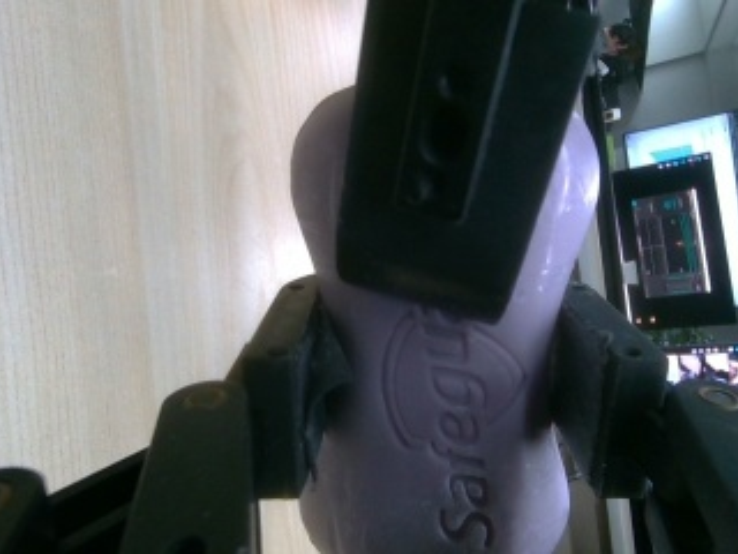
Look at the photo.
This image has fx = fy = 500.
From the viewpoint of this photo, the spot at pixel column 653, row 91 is 3871mm away.
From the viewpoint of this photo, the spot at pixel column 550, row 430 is 84mm away.
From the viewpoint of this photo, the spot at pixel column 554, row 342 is 82mm away.
